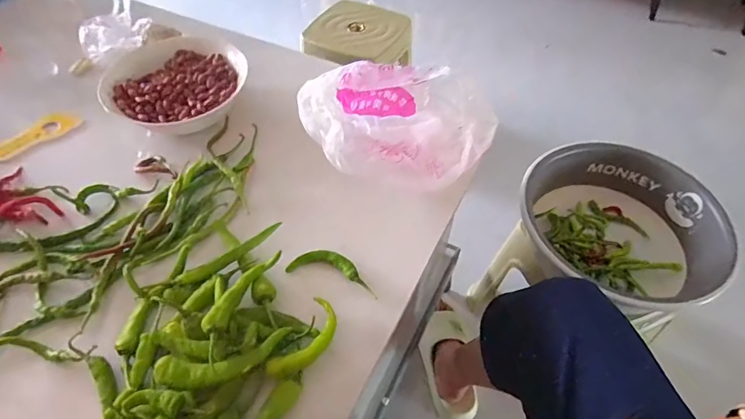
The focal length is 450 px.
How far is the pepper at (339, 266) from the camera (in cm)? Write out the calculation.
Edge pixels: (285, 271), (376, 297)
Real span ≈ 10.4 cm
Apparent span = √((376 - 285)² + (297 - 271)²) = 95 px
Depth = focal length · real span / apparent span = 450 · 10.4 / 95 = 49.3 cm
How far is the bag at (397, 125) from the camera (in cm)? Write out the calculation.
Edge pixels: (298, 112), (496, 129)
Real span ≈ 25.1 cm
Apparent span = √((496 - 298)² + (129 - 112)²) = 199 px
Depth = focal length · real span / apparent span = 450 · 25.1 / 199 = 56.8 cm
